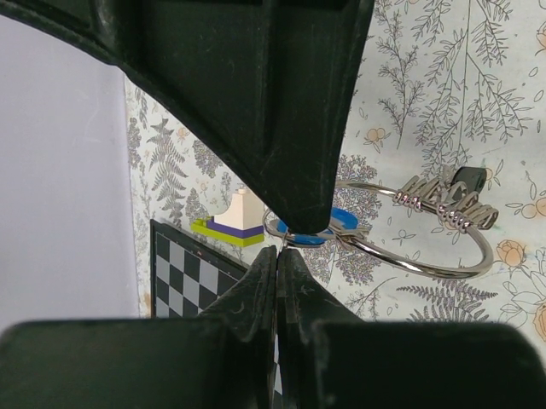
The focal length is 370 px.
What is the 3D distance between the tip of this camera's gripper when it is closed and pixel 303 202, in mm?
37

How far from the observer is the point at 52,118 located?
55.0 centimetres

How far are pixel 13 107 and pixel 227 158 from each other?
53.9cm

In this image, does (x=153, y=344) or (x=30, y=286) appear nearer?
(x=153, y=344)

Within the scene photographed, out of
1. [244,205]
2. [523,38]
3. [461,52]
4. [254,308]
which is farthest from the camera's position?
[244,205]

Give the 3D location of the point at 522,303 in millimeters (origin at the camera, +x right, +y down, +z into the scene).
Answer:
(175, 70, 246)

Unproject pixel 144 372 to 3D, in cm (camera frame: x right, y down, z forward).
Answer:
(-1.1, 1.4, 3.0)

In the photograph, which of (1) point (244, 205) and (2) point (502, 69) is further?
(1) point (244, 205)

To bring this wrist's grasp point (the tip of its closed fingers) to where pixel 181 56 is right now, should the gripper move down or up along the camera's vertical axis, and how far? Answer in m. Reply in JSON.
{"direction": "up", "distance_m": 0.059}

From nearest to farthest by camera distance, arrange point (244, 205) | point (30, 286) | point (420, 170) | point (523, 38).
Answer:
point (523, 38) < point (420, 170) < point (244, 205) < point (30, 286)

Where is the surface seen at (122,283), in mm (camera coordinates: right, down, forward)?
(-274, 144, 677)

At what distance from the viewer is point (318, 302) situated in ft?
0.277

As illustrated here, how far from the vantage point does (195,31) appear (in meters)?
0.095

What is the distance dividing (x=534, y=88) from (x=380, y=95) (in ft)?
0.350

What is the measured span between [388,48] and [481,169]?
11.8cm

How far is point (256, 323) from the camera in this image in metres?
0.071

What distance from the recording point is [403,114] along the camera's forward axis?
28.5cm

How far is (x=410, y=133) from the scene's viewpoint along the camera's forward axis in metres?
0.283

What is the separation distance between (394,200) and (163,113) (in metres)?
0.358

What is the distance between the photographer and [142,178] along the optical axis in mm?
585

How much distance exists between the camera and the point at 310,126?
11.0 centimetres

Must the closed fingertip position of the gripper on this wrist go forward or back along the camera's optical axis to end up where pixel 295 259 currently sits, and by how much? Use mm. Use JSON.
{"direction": "back", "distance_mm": 29}

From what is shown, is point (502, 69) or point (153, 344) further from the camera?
point (502, 69)

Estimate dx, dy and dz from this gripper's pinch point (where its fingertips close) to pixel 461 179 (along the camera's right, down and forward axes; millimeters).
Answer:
(132, -38, 108)

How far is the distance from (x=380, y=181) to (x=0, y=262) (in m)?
0.537

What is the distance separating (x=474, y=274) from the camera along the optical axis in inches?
10.23

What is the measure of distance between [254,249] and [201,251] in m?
0.079
